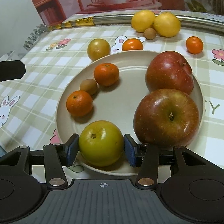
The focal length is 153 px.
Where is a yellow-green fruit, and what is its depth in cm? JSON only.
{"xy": [101, 143], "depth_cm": 12.6}
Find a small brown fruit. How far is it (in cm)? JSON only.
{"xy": [88, 87], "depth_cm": 22.4}
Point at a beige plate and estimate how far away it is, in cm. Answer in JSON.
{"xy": [125, 100], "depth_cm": 21.5}
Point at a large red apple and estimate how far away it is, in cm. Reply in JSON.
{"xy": [166, 115], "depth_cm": 11.9}
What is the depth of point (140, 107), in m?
0.133
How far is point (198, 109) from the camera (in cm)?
15.3
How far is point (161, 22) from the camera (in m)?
0.264
